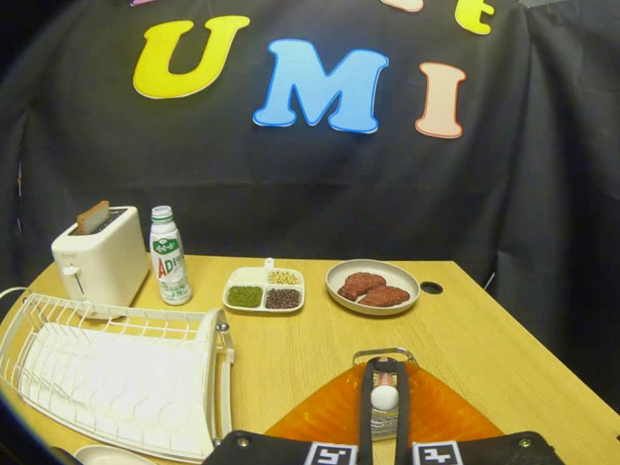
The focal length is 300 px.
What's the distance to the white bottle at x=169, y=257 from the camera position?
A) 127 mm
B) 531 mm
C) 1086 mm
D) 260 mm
D)
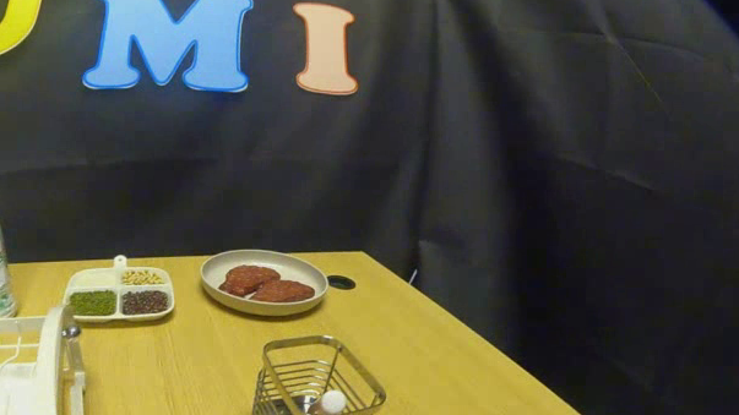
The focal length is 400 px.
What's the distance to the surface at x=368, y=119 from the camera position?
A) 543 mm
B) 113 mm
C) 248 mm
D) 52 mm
A)
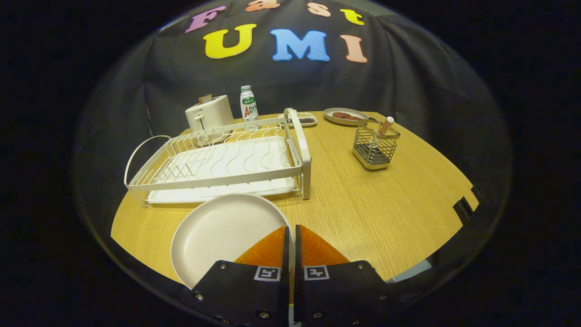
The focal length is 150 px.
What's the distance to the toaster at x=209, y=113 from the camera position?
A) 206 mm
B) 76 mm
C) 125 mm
A)
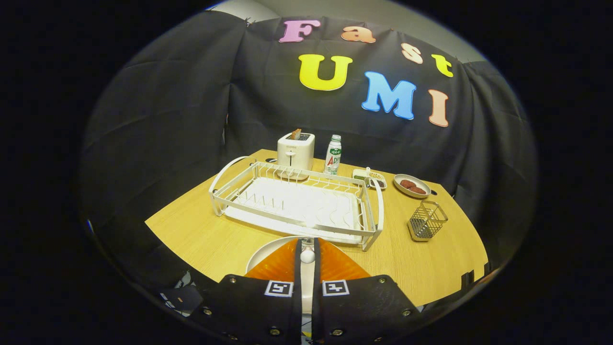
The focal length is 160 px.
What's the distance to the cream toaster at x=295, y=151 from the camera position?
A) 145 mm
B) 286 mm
B)
